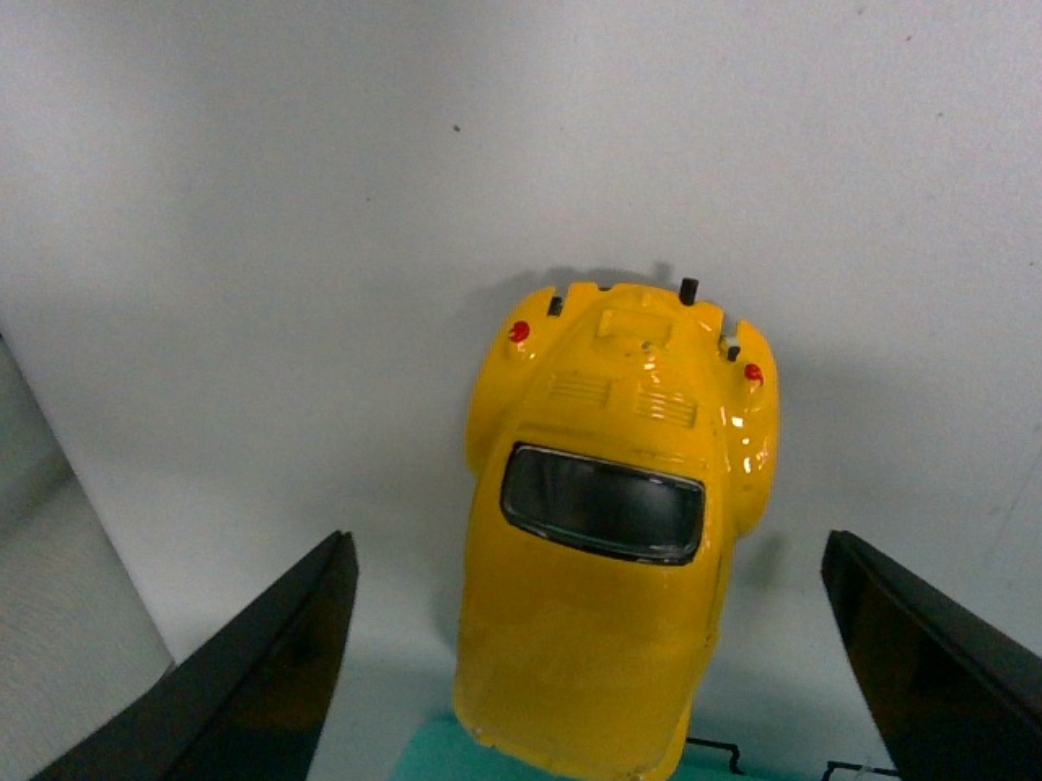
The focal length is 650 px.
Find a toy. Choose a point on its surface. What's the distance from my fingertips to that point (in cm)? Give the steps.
Where the fingertips would meet: pixel (577, 536), depth ≈ 10.2 cm
Toy: pixel (624, 422), depth ≈ 8.4 cm
Ahead = object depth - fingertip depth = 8.4 - 10.2 = -1.8 cm
Right of the fingertips ≈ 0.5 cm
Down from the fingertips ≈ -1.8 cm
Straight-line distance = sqrt(ahead^2 + right^2 + down^2) = sqrt((-1.8)^2 + 0.5^2 + (-1.8)^2) = 2.6 cm
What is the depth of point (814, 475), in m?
0.11
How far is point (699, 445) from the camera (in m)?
0.08
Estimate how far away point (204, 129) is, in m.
0.11
